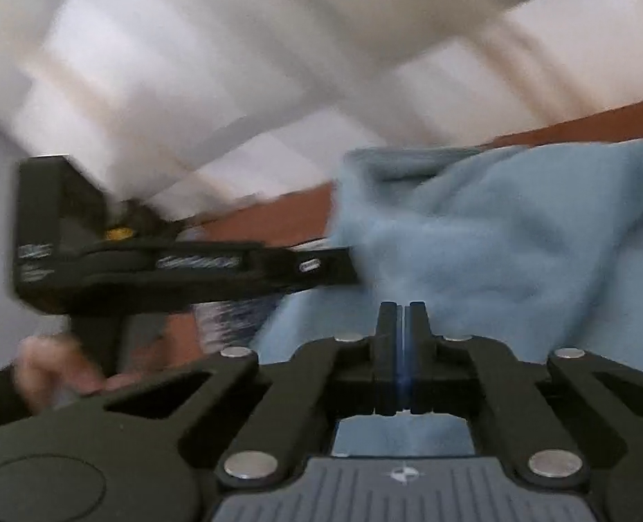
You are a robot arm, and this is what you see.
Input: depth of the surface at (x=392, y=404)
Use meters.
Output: About 0.097 m.
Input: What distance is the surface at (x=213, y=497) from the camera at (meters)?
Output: That's 0.058 m.
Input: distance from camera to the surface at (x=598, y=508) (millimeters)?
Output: It's roughly 49 mm from the lens.
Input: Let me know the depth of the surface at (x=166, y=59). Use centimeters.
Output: 61.5 cm or so.
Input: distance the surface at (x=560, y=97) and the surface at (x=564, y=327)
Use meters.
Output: Approximately 0.257 m.
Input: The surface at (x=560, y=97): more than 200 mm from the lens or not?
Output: Yep
